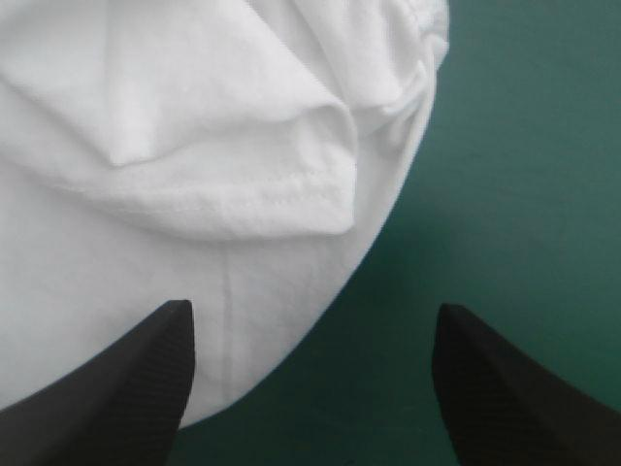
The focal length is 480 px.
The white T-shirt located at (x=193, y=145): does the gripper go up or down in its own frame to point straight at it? Up
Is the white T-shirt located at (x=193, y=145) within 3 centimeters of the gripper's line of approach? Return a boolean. False
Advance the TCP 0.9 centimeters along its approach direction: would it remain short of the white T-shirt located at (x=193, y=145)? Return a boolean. True
